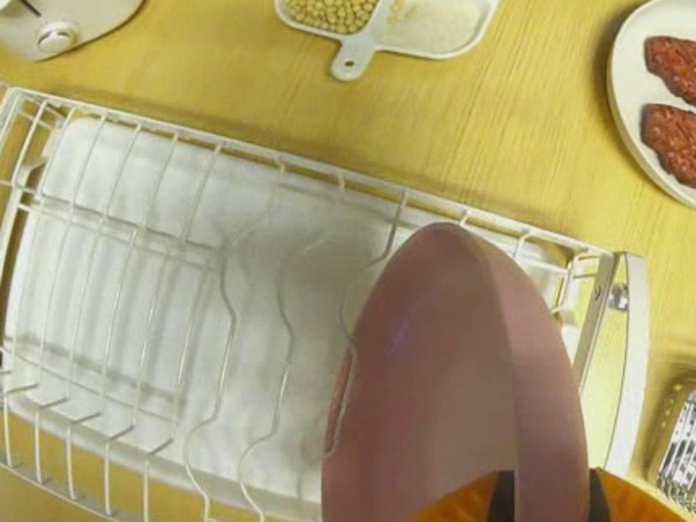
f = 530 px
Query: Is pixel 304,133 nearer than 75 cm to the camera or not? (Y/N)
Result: Y
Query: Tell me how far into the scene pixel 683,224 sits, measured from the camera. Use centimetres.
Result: 31.7 cm
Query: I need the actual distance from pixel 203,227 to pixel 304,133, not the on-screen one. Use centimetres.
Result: 9.4 cm
